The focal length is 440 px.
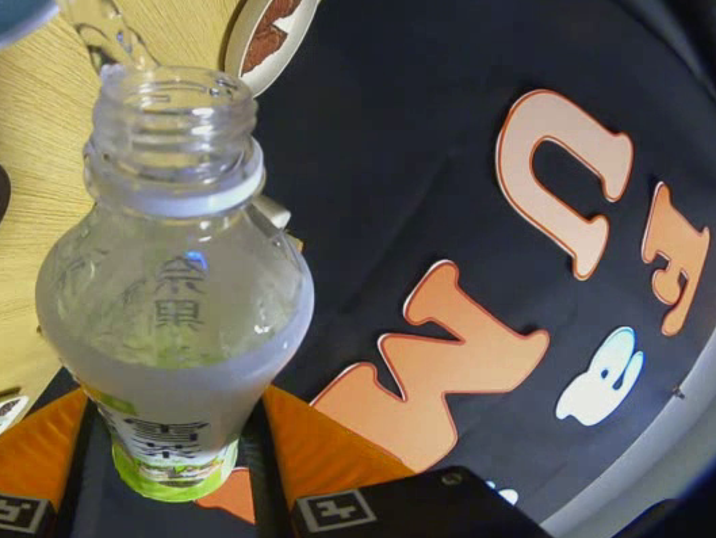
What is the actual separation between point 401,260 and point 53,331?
626 mm

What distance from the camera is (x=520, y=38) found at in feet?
2.384

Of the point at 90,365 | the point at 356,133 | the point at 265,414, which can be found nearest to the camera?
the point at 90,365

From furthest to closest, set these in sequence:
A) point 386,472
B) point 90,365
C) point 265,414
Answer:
point 265,414 → point 386,472 → point 90,365

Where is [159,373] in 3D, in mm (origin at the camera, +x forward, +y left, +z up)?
(74, 34, -23)

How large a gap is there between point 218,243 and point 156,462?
91 millimetres

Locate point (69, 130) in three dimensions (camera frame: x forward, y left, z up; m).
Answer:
(0.262, 0.209, 0.117)

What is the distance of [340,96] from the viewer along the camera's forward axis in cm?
66.5

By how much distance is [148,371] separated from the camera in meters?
0.073

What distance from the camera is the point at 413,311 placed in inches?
27.20

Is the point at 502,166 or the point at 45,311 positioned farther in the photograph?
the point at 502,166

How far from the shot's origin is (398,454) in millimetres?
708

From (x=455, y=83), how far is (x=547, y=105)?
0.652 feet

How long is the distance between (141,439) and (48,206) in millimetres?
308

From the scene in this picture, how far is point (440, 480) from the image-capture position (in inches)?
3.54

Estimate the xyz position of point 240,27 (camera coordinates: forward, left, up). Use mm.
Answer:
(368, 99, 272)

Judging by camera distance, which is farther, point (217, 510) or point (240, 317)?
point (217, 510)

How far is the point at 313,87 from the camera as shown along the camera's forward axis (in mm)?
657

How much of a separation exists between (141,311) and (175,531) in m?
0.888

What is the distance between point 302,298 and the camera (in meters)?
0.093

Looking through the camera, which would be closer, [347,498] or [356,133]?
[347,498]

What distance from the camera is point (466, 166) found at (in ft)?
2.302
